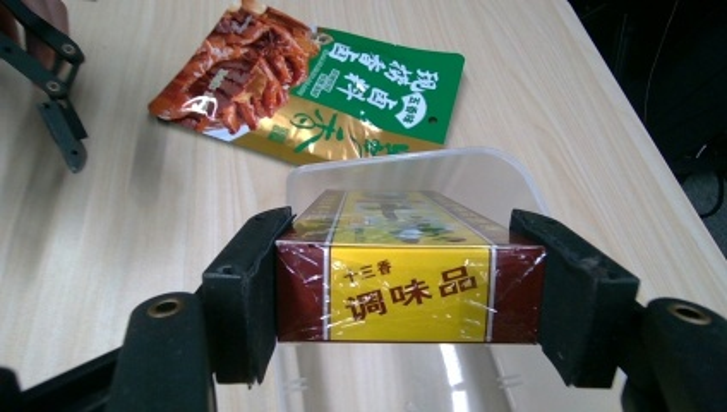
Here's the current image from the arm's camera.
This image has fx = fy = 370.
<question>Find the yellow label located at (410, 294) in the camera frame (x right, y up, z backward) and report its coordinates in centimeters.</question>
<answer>(1.0, -1.8, -7.7)</answer>
